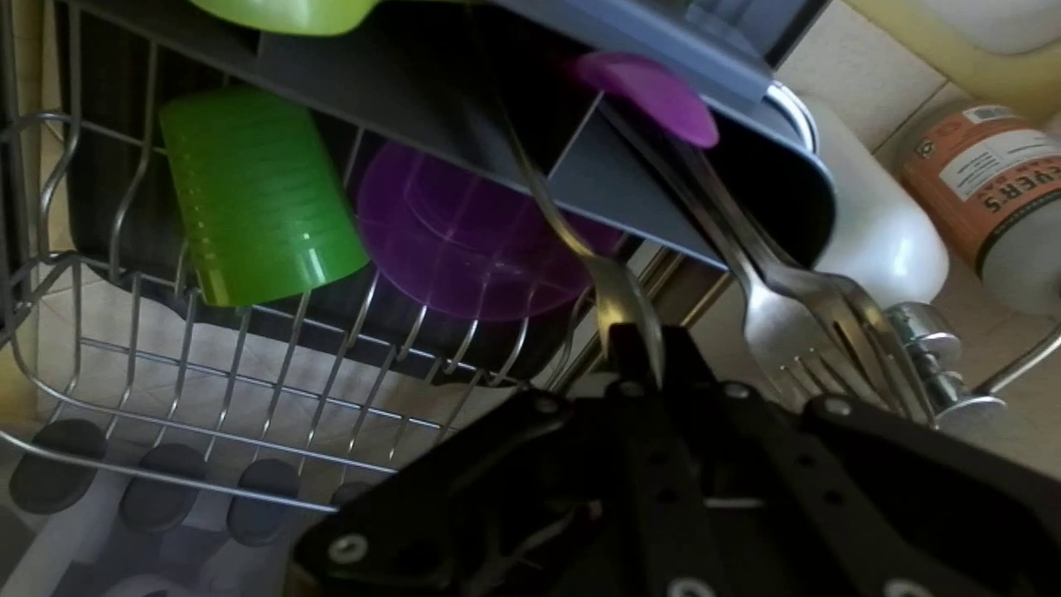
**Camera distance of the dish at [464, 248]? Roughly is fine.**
Roughly 35 centimetres.

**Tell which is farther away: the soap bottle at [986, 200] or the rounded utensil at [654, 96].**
Farther: the soap bottle

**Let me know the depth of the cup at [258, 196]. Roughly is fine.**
Depth: 25 centimetres.

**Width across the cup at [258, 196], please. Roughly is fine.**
roughly 7 centimetres

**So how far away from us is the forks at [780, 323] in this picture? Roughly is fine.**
About 23 centimetres.

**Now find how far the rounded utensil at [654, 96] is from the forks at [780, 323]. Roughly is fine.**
Just about 12 centimetres.

